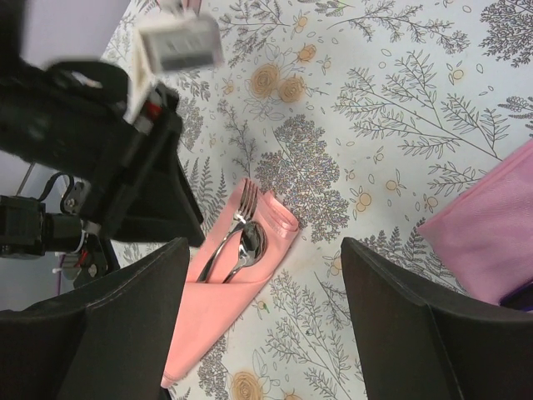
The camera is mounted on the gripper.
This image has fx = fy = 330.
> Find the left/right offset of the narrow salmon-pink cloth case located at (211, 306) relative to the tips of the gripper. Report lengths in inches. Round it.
Left by 2 in.
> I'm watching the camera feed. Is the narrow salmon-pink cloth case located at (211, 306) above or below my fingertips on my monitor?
Below.
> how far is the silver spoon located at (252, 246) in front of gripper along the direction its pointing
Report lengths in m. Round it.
Around 0.09 m.
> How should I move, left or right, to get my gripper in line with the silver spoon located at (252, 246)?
Left.
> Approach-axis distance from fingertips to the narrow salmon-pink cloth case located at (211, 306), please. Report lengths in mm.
Around 54 mm.
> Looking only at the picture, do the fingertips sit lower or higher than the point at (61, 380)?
Higher.
